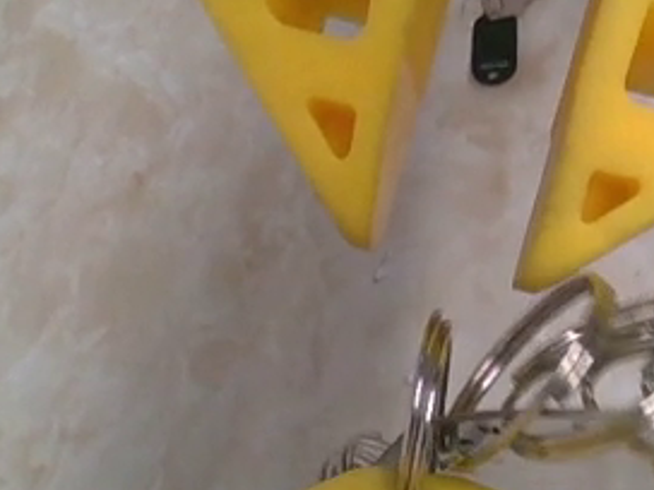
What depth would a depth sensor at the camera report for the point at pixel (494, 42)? Approximately 44.8 centimeters.
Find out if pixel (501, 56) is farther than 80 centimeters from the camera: No
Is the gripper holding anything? No, it doesn't appear to be holding anything.
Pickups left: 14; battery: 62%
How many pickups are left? There are 14 pickups left.
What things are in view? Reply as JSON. ["yellow triangular pieces with cutouts", "small black tag", "shiny metal rings", "yellow object at the bottom edge", "mottled pale surface"]
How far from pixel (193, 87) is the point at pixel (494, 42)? approx 17.0 centimeters
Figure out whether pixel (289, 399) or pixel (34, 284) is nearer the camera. It looks like pixel (289, 399) is nearer.
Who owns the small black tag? I can't tell from the photo who owns the black tag.
